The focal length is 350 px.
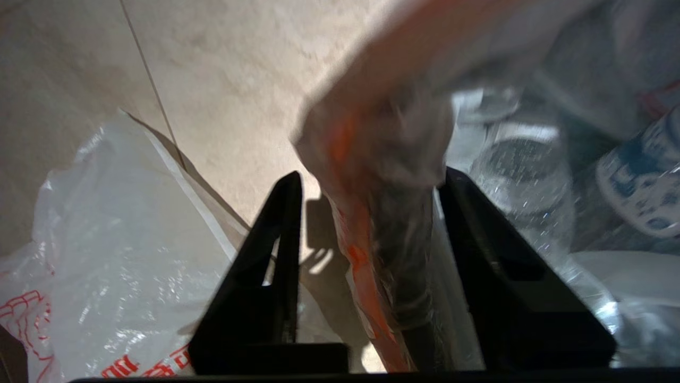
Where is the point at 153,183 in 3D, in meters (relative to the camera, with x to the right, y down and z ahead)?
(-0.178, -0.010, 0.334)

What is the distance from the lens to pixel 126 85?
412mm

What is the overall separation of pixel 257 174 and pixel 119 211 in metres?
0.137

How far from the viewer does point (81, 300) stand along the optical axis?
0.272 m

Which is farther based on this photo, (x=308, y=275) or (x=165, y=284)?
(x=308, y=275)

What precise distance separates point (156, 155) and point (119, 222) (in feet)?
0.268

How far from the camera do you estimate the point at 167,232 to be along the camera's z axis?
0.308 metres

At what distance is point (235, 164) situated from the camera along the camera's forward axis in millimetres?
390

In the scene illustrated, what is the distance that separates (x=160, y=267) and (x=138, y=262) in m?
0.018

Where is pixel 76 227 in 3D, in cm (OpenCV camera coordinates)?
(-22.8, 3.0, 30.1)

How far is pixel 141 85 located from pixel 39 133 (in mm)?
157

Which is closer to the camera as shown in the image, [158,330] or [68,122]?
[158,330]

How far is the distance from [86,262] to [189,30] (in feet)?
0.888

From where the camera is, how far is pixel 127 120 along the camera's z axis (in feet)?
1.271

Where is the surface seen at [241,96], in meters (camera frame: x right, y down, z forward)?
(-0.107, -0.108, 0.387)

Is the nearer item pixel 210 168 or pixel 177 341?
pixel 177 341

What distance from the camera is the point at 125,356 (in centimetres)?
26.2

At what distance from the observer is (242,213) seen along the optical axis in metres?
0.390

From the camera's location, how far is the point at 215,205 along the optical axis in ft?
1.178

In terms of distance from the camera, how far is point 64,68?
0.437 m

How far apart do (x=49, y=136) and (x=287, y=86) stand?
0.314 metres
